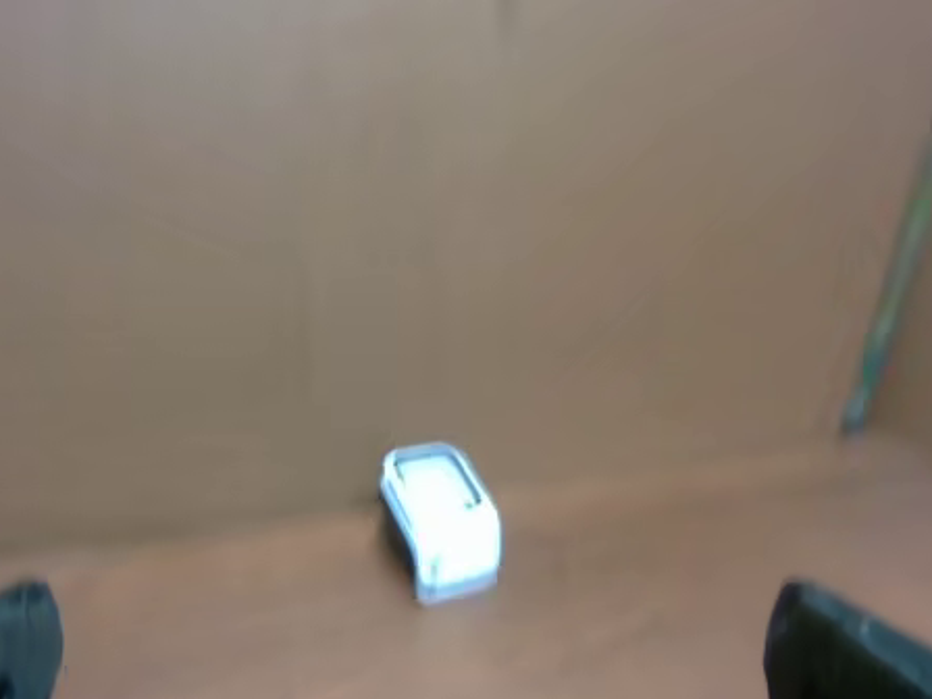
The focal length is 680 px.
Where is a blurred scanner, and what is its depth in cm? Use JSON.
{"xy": [442, 523], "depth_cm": 63.5}
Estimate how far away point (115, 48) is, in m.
0.551
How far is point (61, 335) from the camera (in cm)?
61.4
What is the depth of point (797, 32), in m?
0.751
